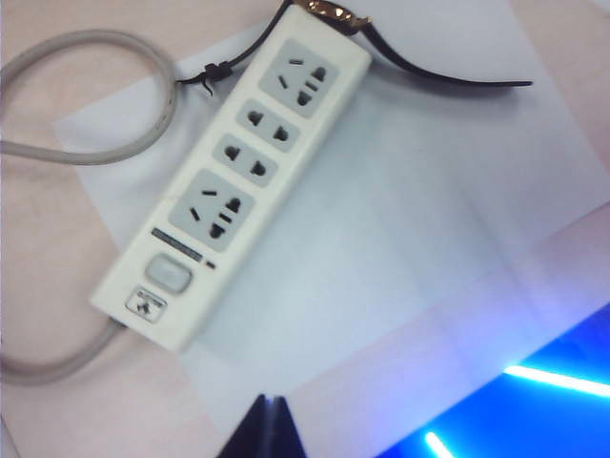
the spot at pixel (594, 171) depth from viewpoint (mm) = 294
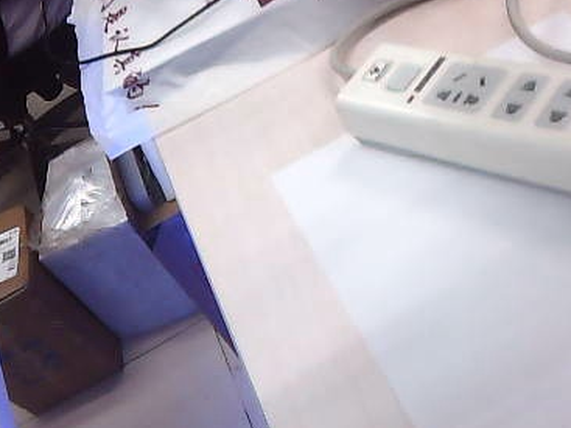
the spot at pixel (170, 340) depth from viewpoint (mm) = 1492
